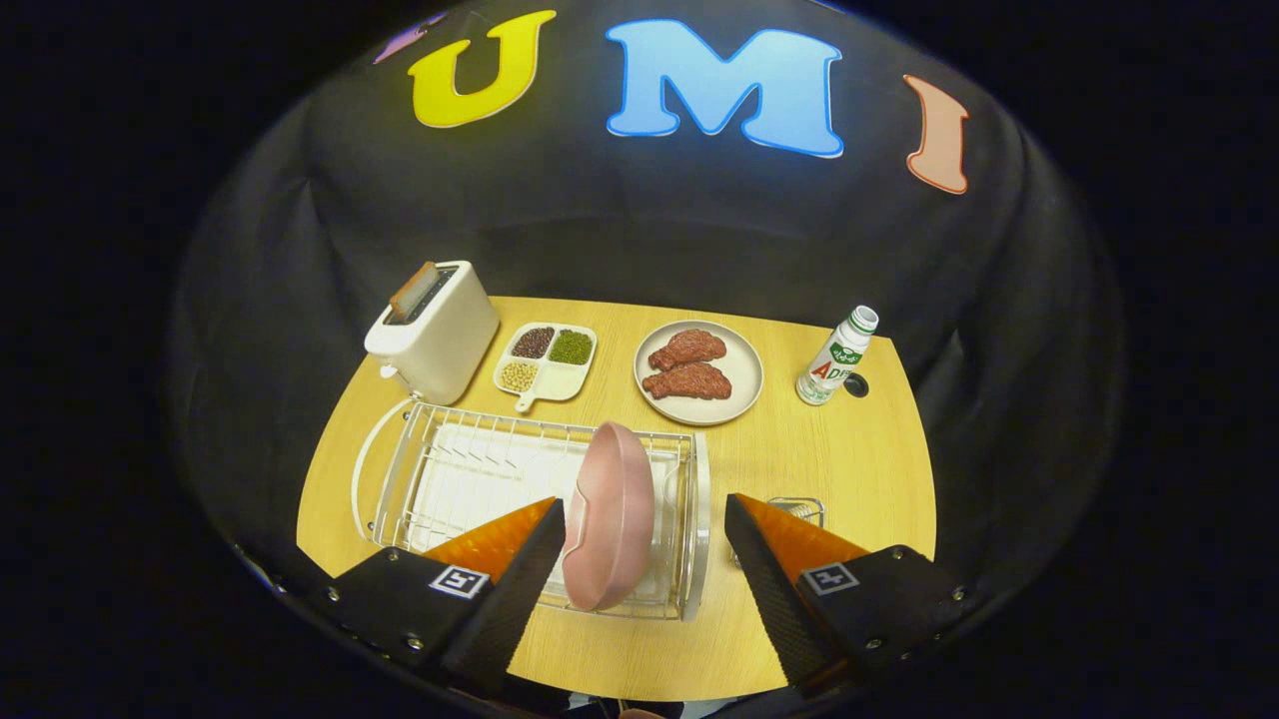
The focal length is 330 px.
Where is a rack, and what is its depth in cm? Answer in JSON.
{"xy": [477, 462], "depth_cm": 39.9}
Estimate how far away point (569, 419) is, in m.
0.46
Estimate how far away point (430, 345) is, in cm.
38.7
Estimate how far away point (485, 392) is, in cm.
49.2
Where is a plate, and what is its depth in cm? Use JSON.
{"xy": [699, 412], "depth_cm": 46.5}
